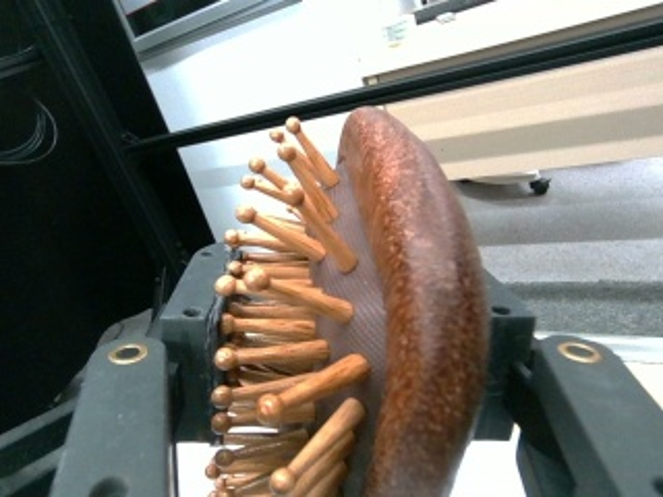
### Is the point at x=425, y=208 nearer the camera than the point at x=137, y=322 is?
Yes

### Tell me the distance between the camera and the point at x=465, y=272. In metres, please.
Approx. 0.06 m

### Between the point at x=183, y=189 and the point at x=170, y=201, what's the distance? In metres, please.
Approx. 0.07 m

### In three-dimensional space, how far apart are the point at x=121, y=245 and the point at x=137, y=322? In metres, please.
Approx. 0.28 m

